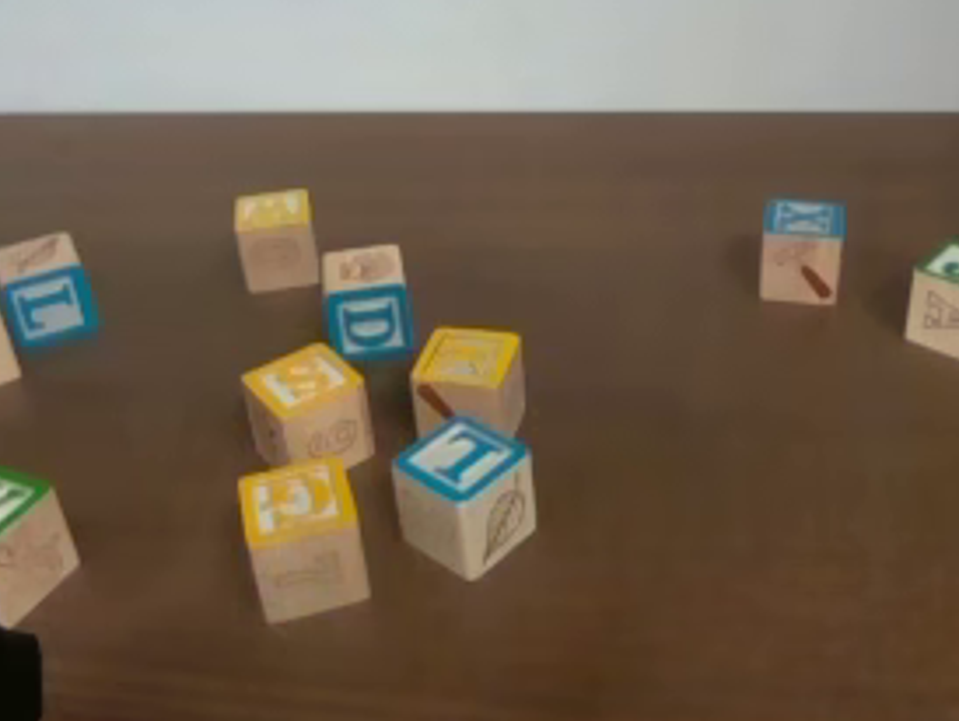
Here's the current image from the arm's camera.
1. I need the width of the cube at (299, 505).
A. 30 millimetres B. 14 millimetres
A
